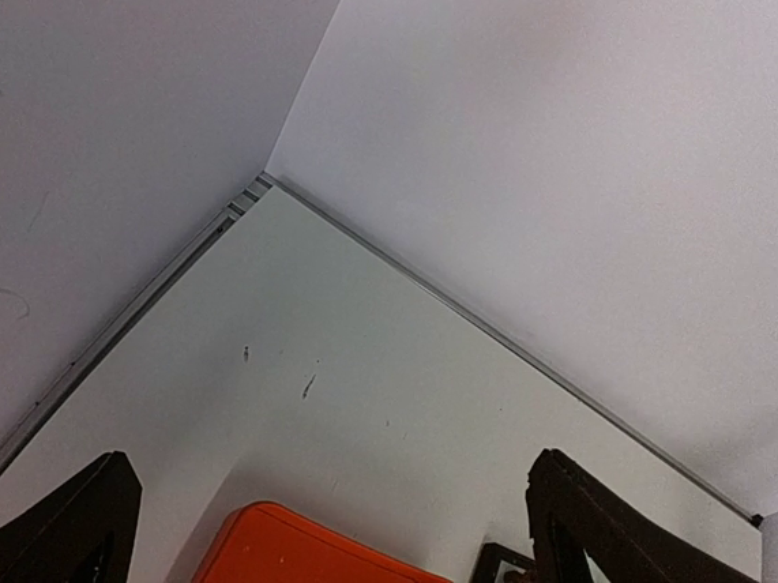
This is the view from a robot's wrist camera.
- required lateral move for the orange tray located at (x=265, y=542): left
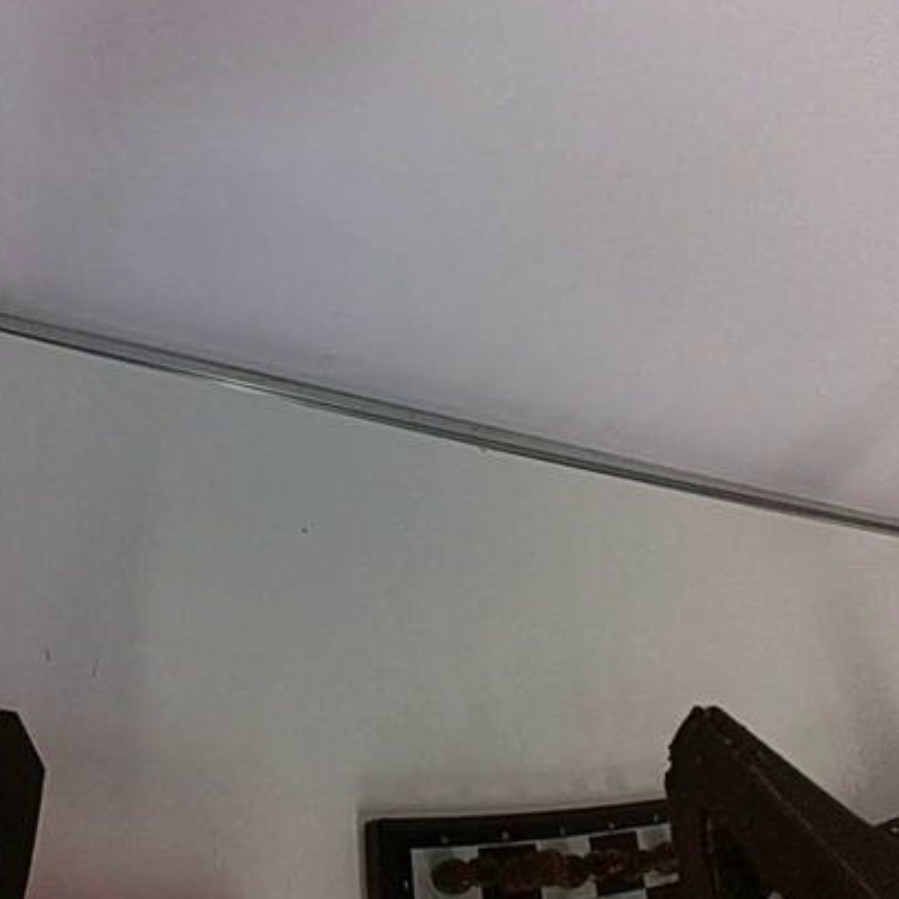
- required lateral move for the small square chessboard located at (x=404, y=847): right
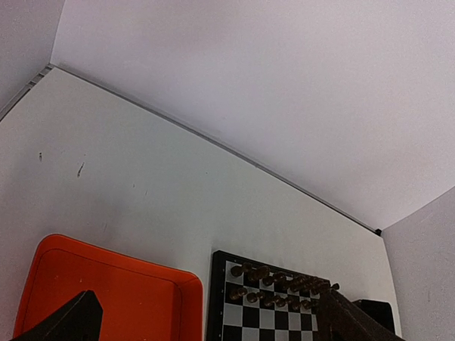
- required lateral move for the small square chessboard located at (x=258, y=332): right
